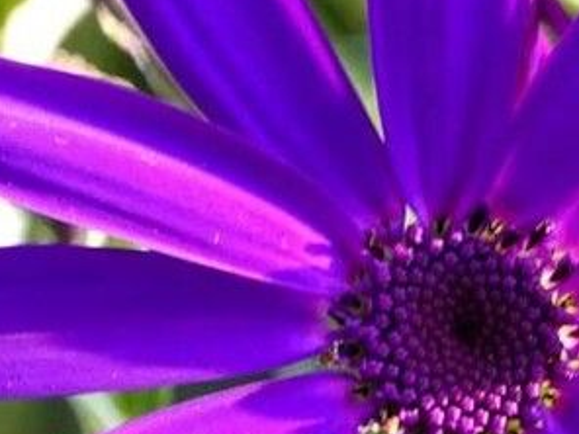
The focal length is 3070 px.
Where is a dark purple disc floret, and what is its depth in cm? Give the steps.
Location: (458, 333)
Edges: (325, 356), (576, 309)
Size in the image = sqrt((576 - 325)^2 + (356 - 309)^2) = 255 px
True size: about 1.2 cm
Depth = focal length * true size / size in the image = 3070 * 1.2 / 255 = 14.4 cm
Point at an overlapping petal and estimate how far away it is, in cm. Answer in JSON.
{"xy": [102, 161], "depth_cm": 12.5}
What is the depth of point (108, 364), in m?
0.127
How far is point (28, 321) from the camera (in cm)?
12.6
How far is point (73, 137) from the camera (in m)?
0.124
